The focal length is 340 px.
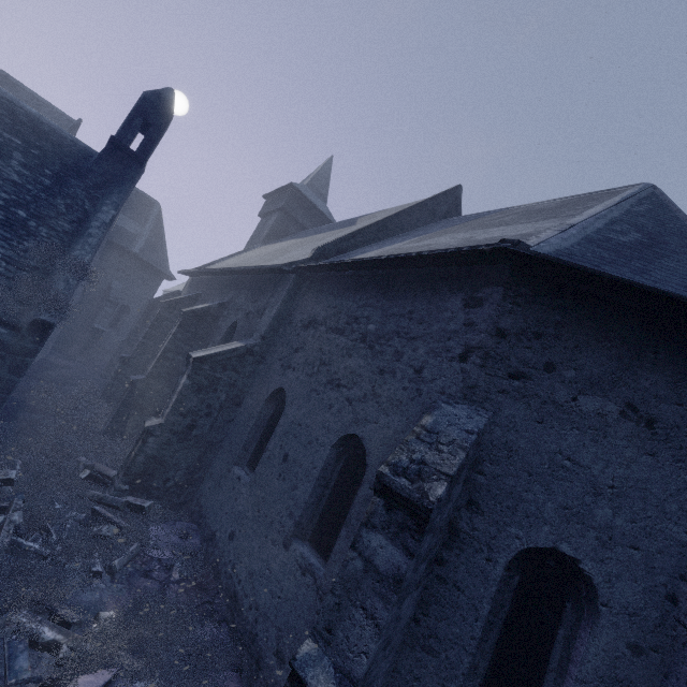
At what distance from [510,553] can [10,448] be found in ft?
34.0

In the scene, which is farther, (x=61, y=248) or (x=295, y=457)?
(x=61, y=248)

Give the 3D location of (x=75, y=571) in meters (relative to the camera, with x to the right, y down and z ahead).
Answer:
(-4.16, 3.55, 5.34)

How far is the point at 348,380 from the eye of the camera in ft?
21.1

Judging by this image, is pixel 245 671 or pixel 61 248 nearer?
pixel 245 671

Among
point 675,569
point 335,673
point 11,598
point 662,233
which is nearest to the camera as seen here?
point 335,673

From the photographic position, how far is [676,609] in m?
3.71

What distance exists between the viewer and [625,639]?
374 centimetres

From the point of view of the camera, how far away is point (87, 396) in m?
13.7

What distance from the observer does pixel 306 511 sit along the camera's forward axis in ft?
19.2

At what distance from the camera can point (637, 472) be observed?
409 cm

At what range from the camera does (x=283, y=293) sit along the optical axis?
371 inches

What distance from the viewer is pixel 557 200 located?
362 inches

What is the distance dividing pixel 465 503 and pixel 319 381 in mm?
3625

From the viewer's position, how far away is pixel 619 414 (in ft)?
14.0

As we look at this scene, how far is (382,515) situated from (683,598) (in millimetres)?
3396

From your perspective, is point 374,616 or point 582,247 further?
point 582,247

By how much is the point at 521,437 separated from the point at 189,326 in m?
11.1

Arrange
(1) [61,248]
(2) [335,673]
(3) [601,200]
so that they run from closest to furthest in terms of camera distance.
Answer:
1. (2) [335,673]
2. (3) [601,200]
3. (1) [61,248]

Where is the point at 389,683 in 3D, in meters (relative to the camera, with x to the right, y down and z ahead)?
(0.53, 3.96, 4.01)

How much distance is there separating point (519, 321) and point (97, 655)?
6.93 metres

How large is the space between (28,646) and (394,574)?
4.80 m

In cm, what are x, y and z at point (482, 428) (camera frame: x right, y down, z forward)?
(170, 104, 420)
